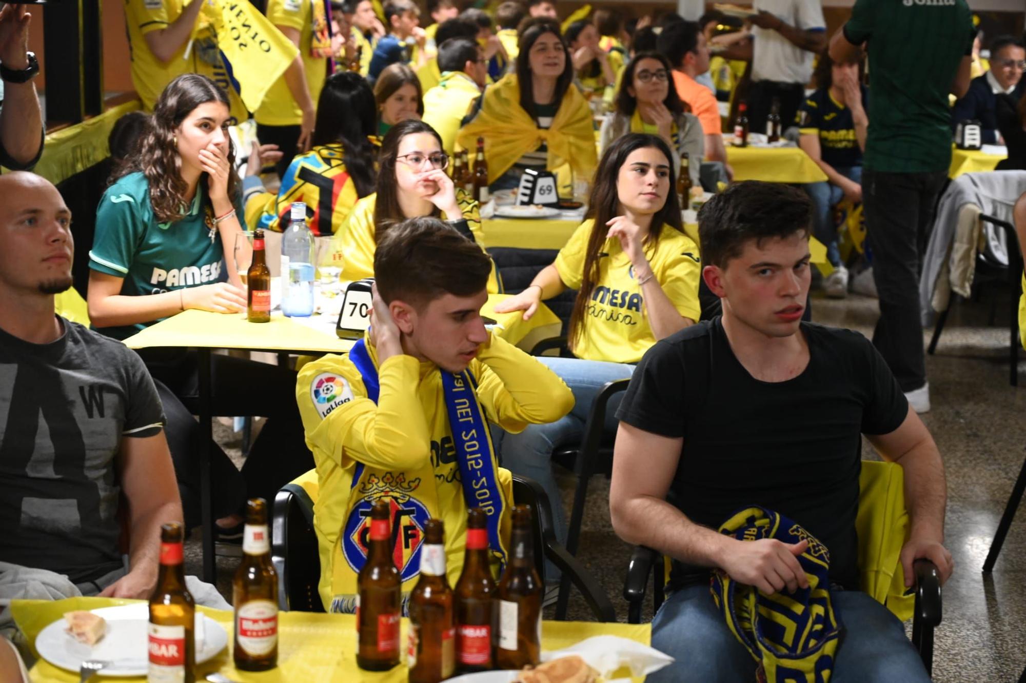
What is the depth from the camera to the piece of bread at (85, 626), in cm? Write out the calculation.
Edge pixels: (65, 628), (106, 628)
Real size across the view ≈ 5.4 cm
Size in pixels = 106 - 65 = 41 px
Focal length ≈ 2420 px
Depth = focal length · real size / size in pixels = 2420 · 5.4 / 41 = 318.7 cm
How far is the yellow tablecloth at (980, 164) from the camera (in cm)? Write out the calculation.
Edge pixels: (951, 154), (1005, 157)
Real size across the view ≈ 30.4 cm
Size in pixels = √((1005 - 951)² + (157 - 154)²) = 54 px
Depth = focal length · real size / size in pixels = 2420 · 30.4 / 54 = 1362.4 cm
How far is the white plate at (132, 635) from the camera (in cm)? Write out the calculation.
Edge pixels: (38, 652), (223, 628)
Real size across the view ≈ 24.5 cm
Size in pixels = √((223 - 38)² + (652 - 628)²) = 187 px
Depth = focal length · real size / size in pixels = 2420 · 24.5 / 187 = 317.1 cm
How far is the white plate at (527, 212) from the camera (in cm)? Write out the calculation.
Edge pixels: (495, 210), (560, 213)
Real size across the view ≈ 24.9 cm
Size in pixels = √((560 - 495)² + (213 - 210)²) = 65 px
Depth = focal length · real size / size in pixels = 2420 · 24.9 / 65 = 927.0 cm
